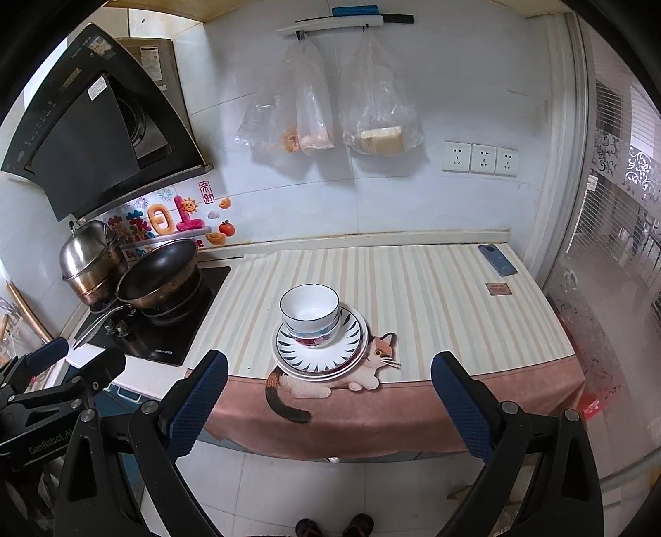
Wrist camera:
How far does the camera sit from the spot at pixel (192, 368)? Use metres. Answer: 0.536 m
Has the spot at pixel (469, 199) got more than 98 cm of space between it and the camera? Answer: no
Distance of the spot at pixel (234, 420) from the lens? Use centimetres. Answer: 45.2 cm
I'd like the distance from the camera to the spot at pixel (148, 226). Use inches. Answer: 32.5 in
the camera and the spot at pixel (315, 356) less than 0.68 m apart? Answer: yes
